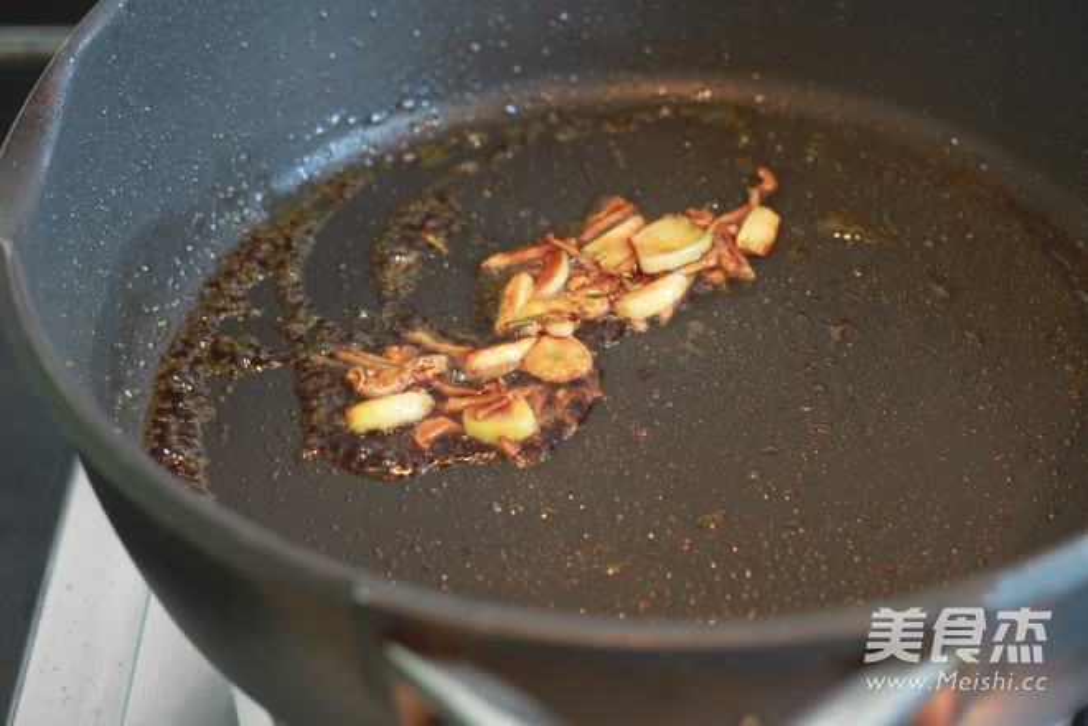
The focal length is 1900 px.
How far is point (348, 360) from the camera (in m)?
0.417
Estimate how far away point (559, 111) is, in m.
0.492
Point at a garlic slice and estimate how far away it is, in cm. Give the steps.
Pixel: (670, 243)
Opposite edges: (635, 253), (711, 233)
Size in pixels = sqrt((711 - 635)^2 + (253 - 233)^2) = 79 px
Physical size: about 1.8 cm
Distance from the camera = focal length * physical size / size in pixels = 1900 * 1.8 / 79 = 43.3 cm
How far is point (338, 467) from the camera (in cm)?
39.7
